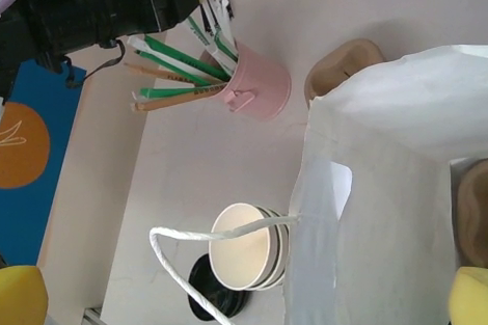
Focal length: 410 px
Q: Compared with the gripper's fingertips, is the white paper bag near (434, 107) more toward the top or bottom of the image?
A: The white paper bag near (434, 107) is nearer the top of the image than the gripper's fingertips.
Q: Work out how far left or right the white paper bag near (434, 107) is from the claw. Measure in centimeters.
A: About 11.2 cm right.
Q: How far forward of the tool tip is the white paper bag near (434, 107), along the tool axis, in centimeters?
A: 15.7 cm along the approach axis.
